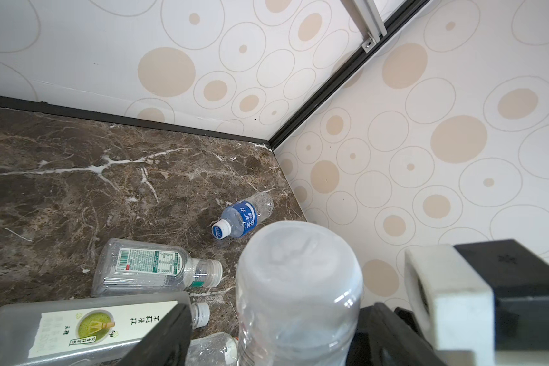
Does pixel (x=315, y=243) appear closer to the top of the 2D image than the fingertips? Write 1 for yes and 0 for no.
1.
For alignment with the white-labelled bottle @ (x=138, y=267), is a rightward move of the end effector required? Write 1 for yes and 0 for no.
0
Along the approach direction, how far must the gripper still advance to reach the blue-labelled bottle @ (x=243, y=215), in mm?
Approximately 303 mm.
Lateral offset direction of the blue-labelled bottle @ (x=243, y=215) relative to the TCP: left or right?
Left.
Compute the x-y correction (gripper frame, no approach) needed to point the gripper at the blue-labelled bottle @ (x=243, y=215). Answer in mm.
65 mm left; 140 mm down.
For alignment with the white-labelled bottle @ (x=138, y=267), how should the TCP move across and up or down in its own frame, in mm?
172 mm left; 110 mm down.
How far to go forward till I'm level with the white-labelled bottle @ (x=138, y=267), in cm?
Approximately 14.2 cm.
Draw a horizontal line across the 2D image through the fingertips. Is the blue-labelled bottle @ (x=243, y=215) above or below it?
Above.
